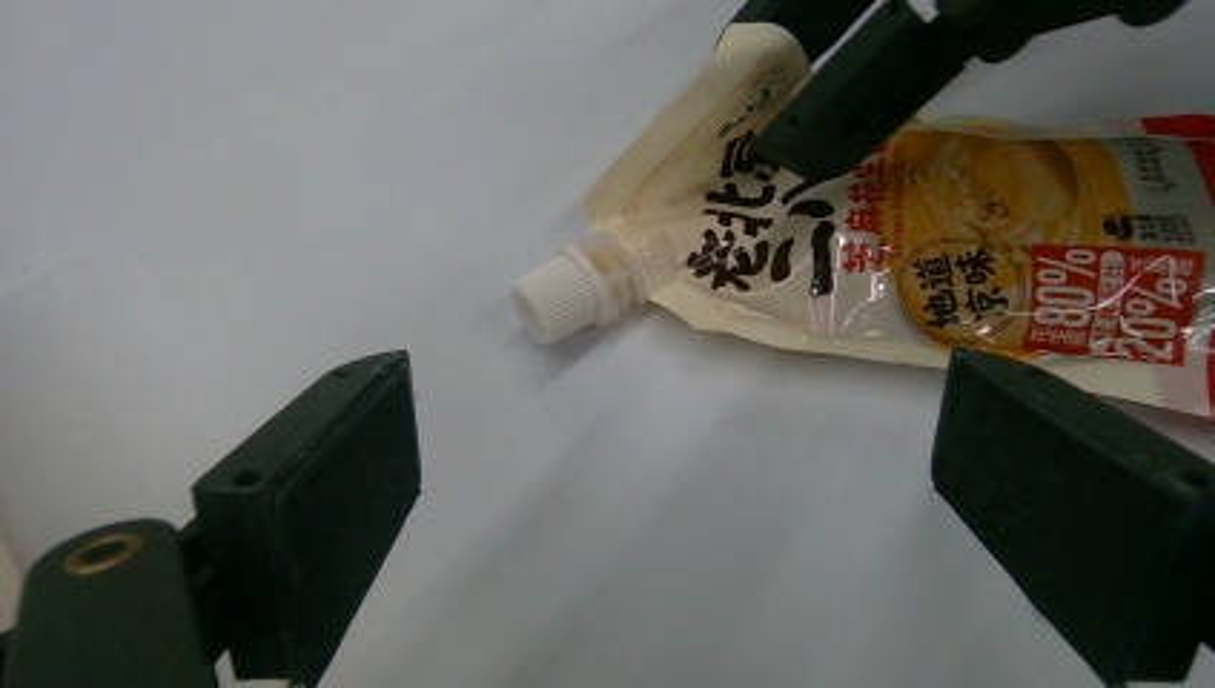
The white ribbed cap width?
21 millimeters
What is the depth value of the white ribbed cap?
142 millimeters
